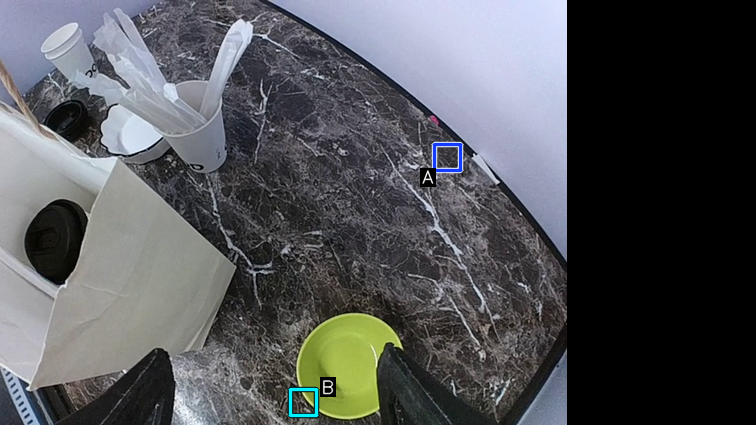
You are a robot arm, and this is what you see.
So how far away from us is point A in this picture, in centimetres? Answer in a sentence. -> The distance between the camera and point A comes out to 41.4cm.
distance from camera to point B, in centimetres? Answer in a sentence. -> From where the picture was taken, point B is about 30.5cm away.
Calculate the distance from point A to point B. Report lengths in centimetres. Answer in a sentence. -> As the crow flies, point A to point B is 40.2cm.
